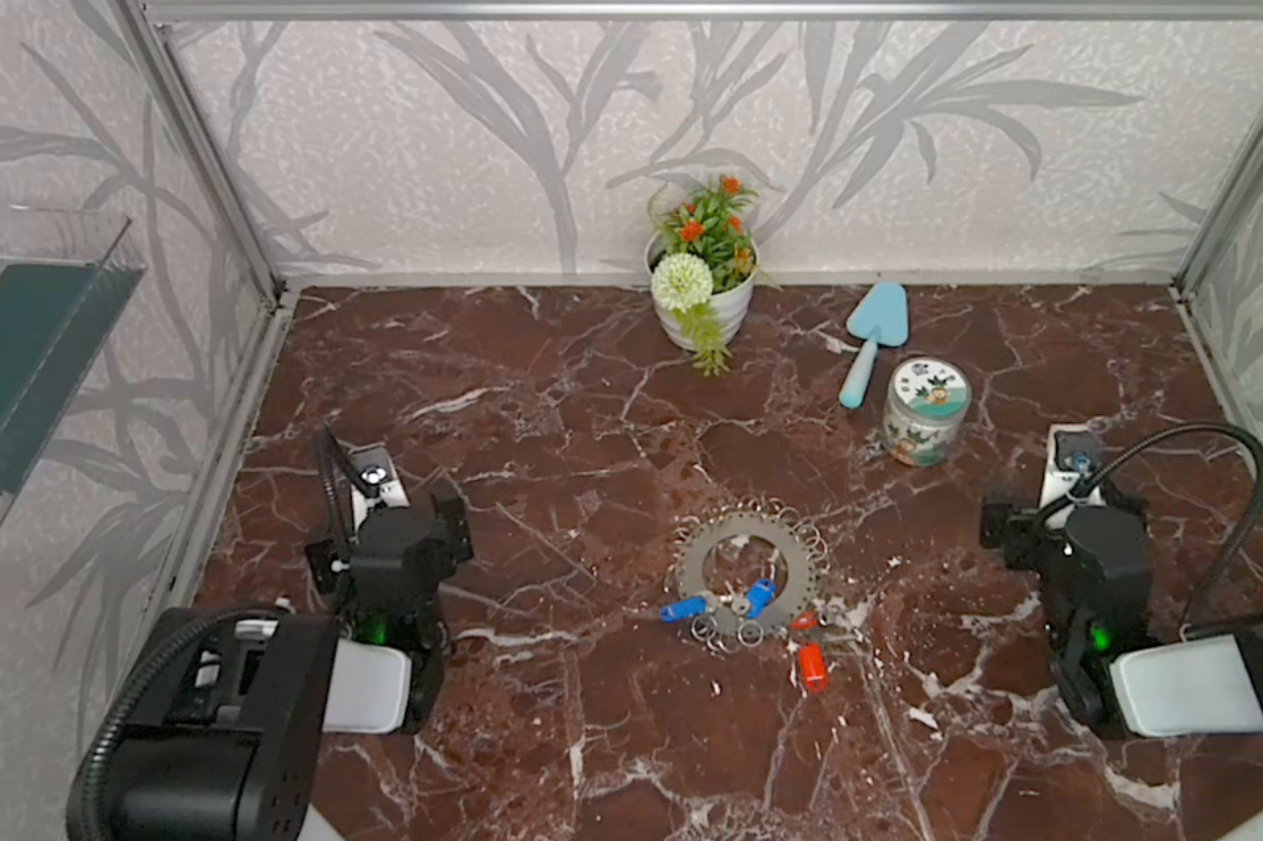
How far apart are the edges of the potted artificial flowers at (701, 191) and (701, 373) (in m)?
0.205
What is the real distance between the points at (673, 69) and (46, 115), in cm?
59.8
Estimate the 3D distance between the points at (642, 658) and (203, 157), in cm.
73.6
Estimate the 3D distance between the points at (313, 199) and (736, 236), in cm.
52.7
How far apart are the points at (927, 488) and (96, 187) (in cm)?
89.4
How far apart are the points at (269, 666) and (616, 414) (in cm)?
63.6
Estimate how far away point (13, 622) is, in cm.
82.7
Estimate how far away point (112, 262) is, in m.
0.762
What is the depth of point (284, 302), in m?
1.261
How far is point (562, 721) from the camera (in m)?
0.883
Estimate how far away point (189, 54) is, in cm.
102.9
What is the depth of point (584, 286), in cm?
124.6
